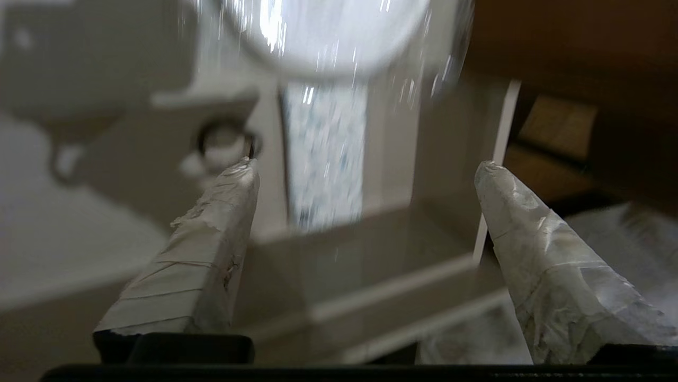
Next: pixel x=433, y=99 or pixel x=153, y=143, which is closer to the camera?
pixel x=153, y=143
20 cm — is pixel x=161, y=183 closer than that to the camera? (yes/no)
no
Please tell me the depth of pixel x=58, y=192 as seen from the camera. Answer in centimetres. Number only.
36
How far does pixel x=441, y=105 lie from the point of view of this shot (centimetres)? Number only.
42
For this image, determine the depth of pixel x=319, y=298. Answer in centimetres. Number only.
39
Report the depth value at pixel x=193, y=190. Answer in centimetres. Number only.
40
